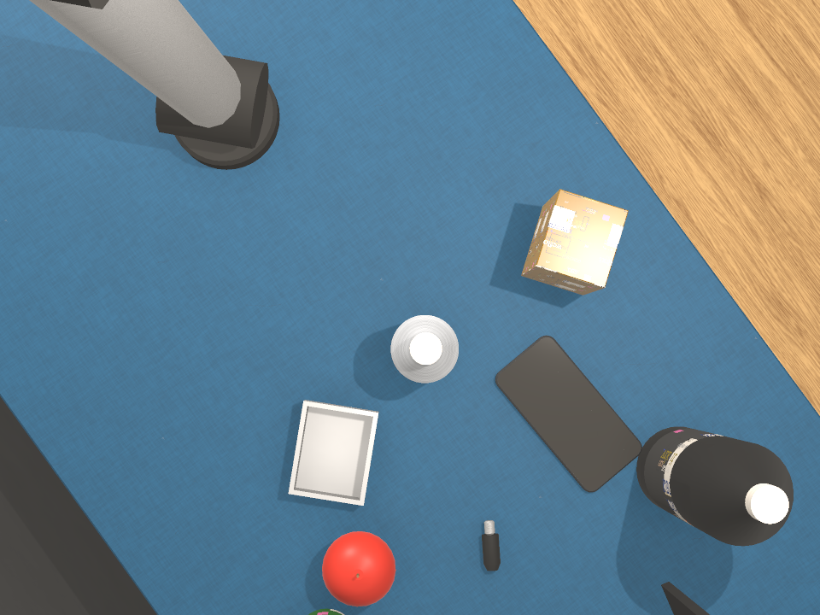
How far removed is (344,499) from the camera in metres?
1.253

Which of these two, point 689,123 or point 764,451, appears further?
point 689,123

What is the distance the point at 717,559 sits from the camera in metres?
1.283

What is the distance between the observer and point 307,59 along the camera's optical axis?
1299mm

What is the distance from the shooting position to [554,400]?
1.279 meters

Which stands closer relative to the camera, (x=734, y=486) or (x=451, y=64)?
(x=734, y=486)

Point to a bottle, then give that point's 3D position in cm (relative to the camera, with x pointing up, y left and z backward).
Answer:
(424, 348), at (-3.8, -1.4, -115.0)

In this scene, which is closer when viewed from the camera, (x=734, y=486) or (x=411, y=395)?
(x=734, y=486)

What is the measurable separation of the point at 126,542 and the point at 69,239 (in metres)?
0.317

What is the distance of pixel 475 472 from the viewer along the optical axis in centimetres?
128.3

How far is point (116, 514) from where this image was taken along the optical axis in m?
1.277

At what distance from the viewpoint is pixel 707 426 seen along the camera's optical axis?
4.228 ft

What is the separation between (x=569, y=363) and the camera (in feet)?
4.203

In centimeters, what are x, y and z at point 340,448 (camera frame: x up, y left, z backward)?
(-14.5, 7.1, -128.0)

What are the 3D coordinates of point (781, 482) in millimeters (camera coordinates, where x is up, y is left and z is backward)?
(-143, -304, -1022)

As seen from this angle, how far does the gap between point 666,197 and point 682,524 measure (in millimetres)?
1032

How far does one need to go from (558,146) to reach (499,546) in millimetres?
416

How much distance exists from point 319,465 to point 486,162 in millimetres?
357
